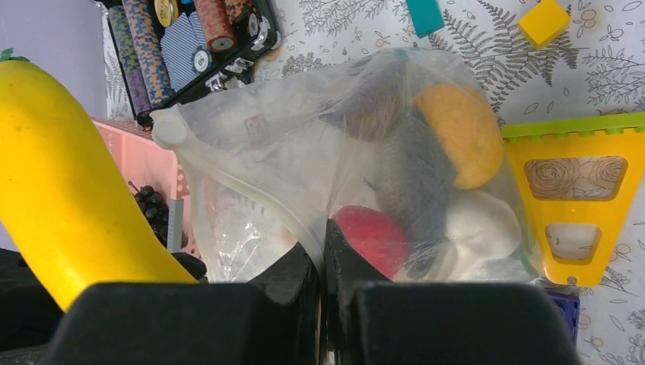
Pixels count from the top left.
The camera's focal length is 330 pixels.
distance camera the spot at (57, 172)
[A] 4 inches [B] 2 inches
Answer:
[A] 4 inches
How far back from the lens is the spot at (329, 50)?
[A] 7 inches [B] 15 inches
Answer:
[B] 15 inches
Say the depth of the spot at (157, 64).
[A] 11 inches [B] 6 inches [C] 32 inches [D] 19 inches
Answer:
[D] 19 inches
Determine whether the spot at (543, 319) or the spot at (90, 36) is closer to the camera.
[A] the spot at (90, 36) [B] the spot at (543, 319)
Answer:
[B] the spot at (543, 319)
